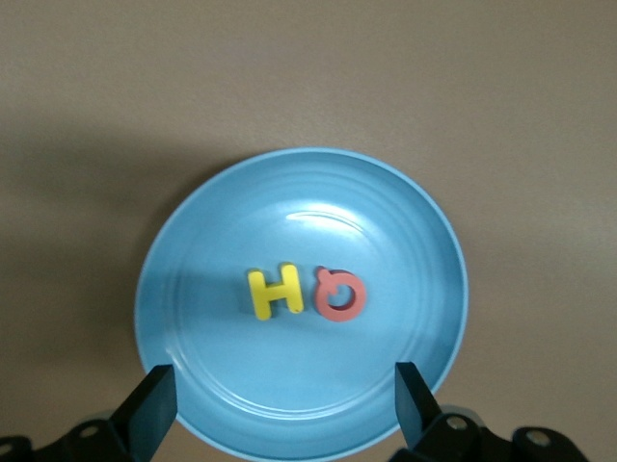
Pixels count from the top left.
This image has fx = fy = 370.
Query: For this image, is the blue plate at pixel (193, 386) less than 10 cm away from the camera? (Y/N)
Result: N
